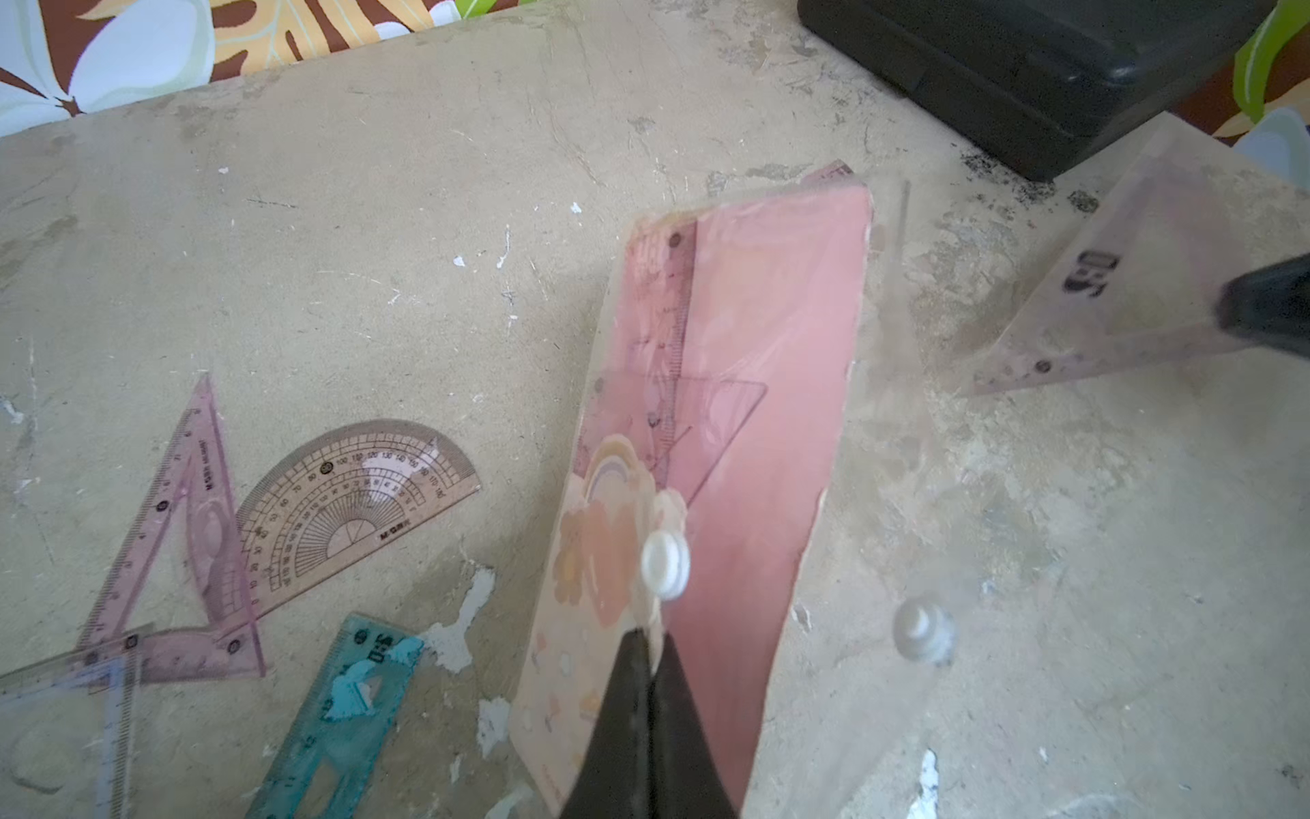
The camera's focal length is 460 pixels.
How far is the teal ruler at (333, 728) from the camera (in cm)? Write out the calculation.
Real size ≈ 3.0 cm
Opposite edges: (299, 711), (379, 752)
Size in pixels = √((379 − 299)² + (752 − 711)²) = 90 px
Distance = focal length × real size / size in pixels = 460 × 3.0 / 90 = 15.3 cm
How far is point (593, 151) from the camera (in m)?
0.289
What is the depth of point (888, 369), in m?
0.220
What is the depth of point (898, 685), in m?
0.160
